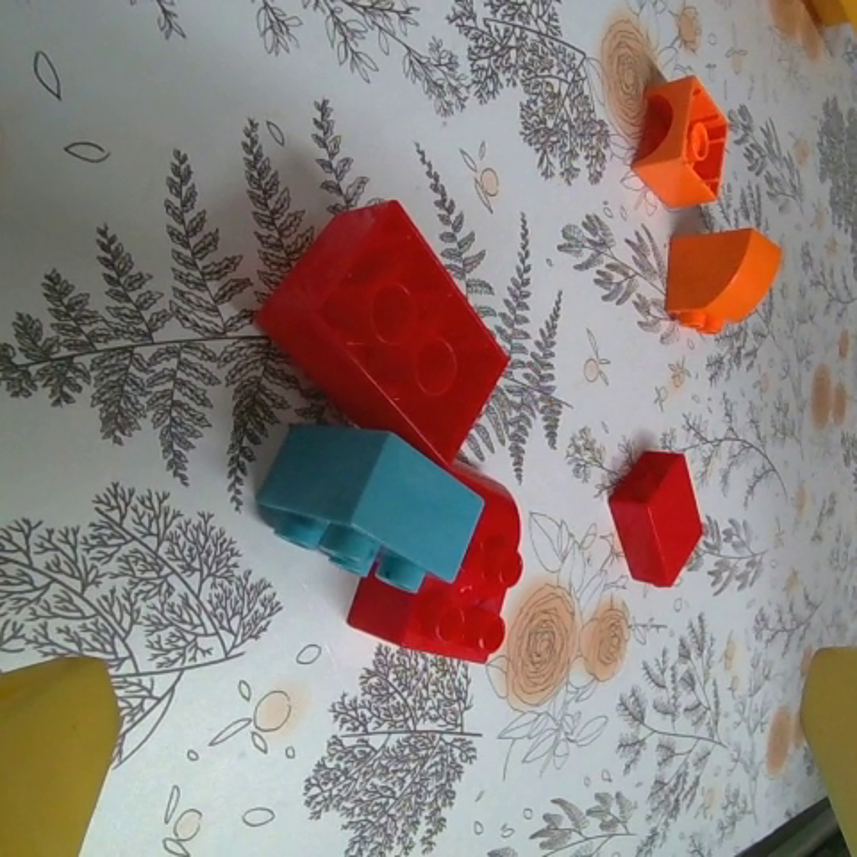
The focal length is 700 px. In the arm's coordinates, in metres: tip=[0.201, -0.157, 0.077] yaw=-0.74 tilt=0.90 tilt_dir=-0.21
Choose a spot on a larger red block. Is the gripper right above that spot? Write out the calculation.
Larger red block: at (452, 620)
Going straight down, the gripper lands at: (214, 595)
Gap right in the picture ≈ 0.044 m
Gap up in the picture ≈ -0.011 m
Picture right, in the arm's axes = (cos(yaw), sin(yaw)) = (cos(-0.74), sin(-0.74)) = (0.738, -0.674)
Picture up, in the arm's axes = (-sin(yaw), cos(yaw)) = (0.674, 0.738)
Move = gap right * picture right + gap up * picture up = 0.044 * (0.738, -0.674) + (-0.011) * (0.674, 0.738) = (0.025, -0.038) m
New position = tip + move = (0.201, -0.157) + (0.025, -0.038) = (0.226, -0.195) m
Length of the move = sqrt(0.025^2 + (-0.038)^2) = 0.045 m
Lined up (within 0.02 m)? 0.045 >= 0.02, so no
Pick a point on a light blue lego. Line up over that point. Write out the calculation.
Light blue lego: at (354, 495)
Going straight down, the gripper lands at: (214, 595)
Gap right in the picture ≈ 0.012 m
Gap up in the picture ≈ 0.021 m
Picture right, in the arm's axes = (cos(yaw), sin(yaw)) = (cos(-0.74), sin(-0.74)) = (0.738, -0.674)
Picture up, in the arm's axes = (-sin(yaw), cos(yaw)) = (0.674, 0.738)
Move = gap right * picture right + gap up * picture up = 0.012 * (0.738, -0.674) + 0.021 * (0.674, 0.738) = (0.023, 0.007) m
New position = tip + move = (0.201, -0.157) + (0.023, 0.007) = (0.224, -0.150) m
Length of the move = sqrt(0.023^2 + 0.007^2) = 0.024 m
Lined up before moving (within 0.02 m)? 0.024 >= 0.02, so no
